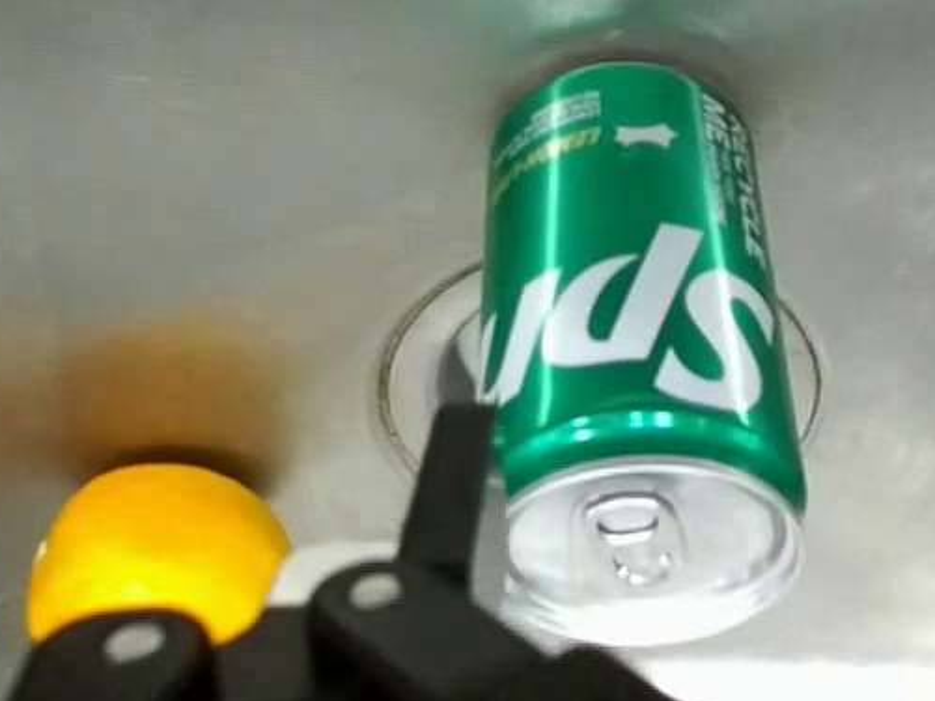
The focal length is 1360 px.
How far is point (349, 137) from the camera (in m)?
0.290
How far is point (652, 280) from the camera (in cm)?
23.2
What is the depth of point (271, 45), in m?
0.272
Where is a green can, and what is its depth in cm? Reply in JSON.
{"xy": [627, 349], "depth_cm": 22.2}
